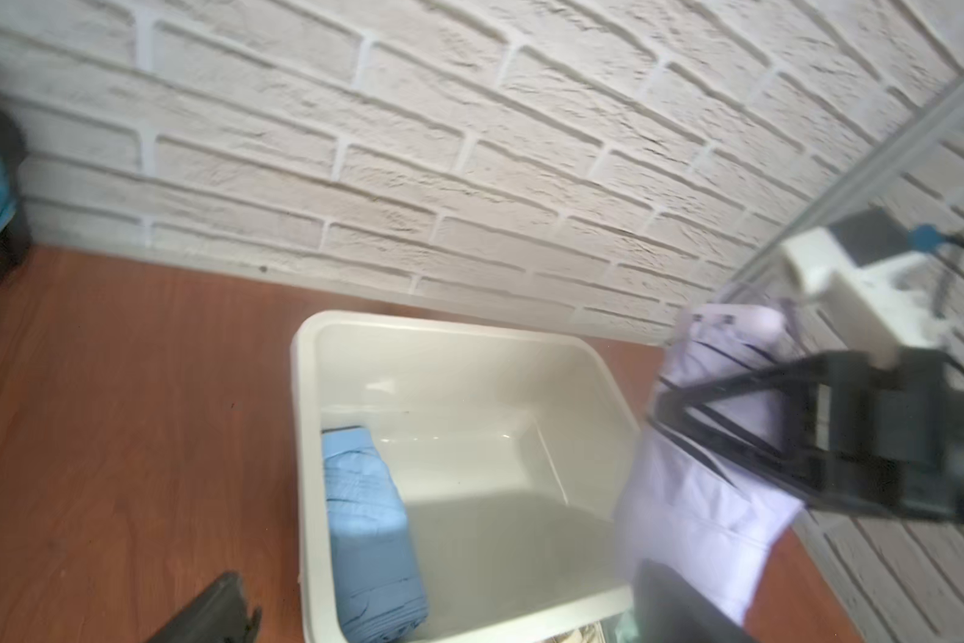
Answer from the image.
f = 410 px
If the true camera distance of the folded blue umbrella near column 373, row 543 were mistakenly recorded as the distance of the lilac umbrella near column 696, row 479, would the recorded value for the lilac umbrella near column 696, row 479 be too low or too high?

too high

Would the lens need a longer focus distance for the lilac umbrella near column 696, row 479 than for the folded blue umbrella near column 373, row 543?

no

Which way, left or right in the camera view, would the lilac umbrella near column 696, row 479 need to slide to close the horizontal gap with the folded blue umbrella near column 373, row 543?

left

